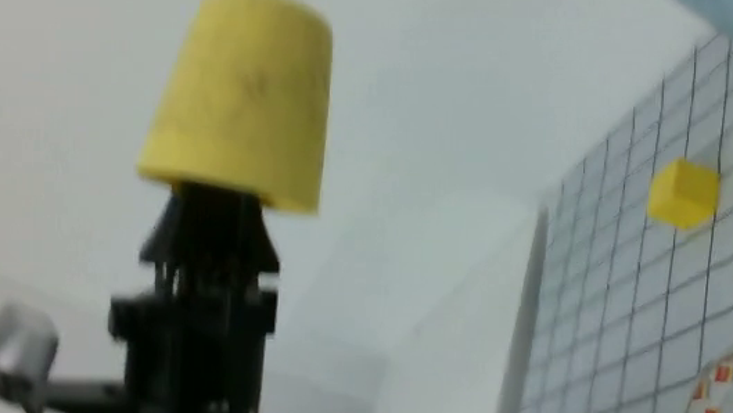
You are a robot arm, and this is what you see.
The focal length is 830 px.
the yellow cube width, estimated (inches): 2
